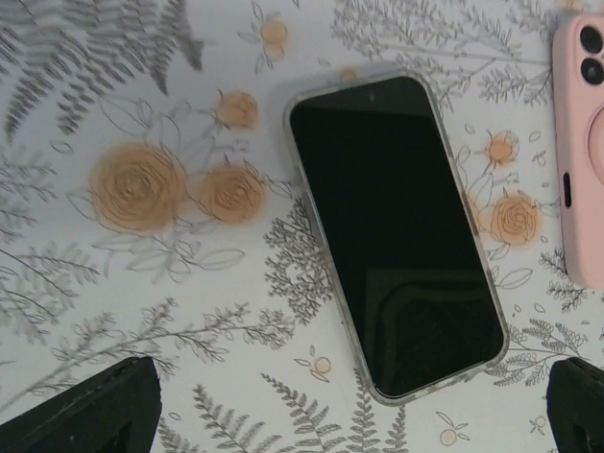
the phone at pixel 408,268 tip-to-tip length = 14.7 centimeters
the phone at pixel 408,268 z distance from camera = 19.7 centimeters
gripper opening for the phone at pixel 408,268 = 7.3 centimeters
